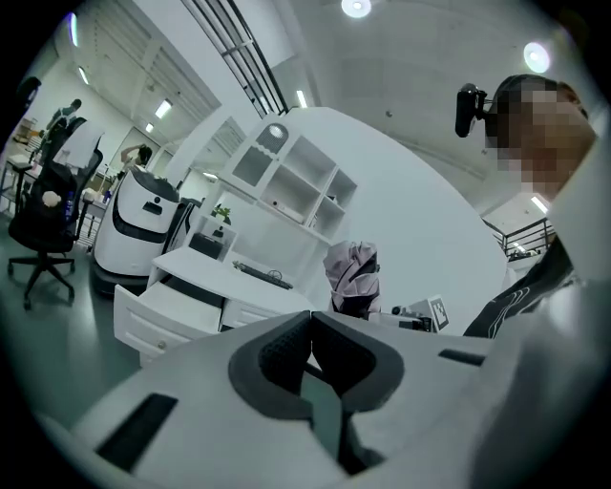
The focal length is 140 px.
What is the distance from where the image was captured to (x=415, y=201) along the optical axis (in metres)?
1.277

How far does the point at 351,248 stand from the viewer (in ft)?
0.688

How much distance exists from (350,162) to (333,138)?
23.99 inches

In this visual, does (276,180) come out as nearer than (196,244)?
No

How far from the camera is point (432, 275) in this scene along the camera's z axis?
41.18 inches

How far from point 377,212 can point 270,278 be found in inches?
46.44

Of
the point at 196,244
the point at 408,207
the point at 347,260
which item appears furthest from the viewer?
the point at 408,207

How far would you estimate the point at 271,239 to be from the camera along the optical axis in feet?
5.346

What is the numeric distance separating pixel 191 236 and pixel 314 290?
986 millimetres

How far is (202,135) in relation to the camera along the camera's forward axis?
1389 millimetres

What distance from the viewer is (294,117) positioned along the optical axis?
7.449 feet

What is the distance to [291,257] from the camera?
1532 mm

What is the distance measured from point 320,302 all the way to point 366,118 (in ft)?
16.798

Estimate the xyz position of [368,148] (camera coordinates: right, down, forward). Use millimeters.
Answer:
(826, -1252, 1624)

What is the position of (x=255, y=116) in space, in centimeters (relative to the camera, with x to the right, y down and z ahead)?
(-85.2, -210.8, 185.8)

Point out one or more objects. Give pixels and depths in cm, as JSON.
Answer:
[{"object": "umbrella", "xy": [352, 274], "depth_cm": 19.5}]

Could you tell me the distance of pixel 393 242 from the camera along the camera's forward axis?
3.996 feet

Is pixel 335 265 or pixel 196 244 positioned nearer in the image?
pixel 335 265
